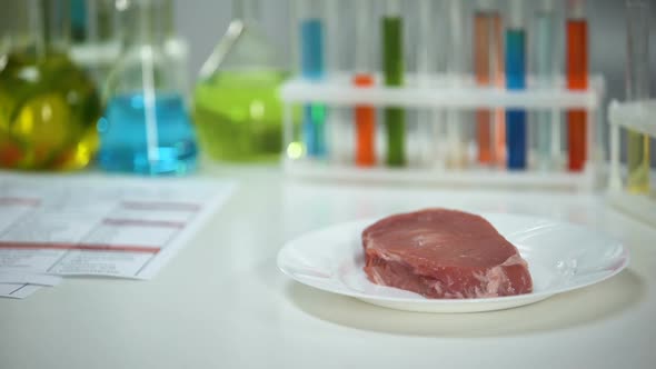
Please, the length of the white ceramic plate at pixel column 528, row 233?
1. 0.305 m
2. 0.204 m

2

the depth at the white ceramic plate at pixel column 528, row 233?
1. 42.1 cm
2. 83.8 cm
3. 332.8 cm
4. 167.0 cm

2

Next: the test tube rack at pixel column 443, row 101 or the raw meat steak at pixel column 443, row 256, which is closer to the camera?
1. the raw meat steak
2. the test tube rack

1

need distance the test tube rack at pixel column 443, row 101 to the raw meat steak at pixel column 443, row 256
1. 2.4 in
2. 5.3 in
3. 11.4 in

3

